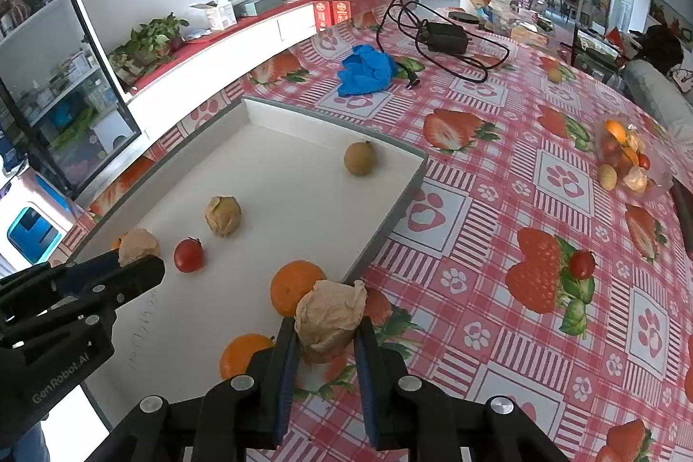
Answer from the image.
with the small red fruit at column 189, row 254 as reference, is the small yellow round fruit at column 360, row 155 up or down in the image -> up
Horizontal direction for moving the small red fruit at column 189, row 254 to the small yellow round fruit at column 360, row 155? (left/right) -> right
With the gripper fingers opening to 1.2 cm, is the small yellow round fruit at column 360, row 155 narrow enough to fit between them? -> No.
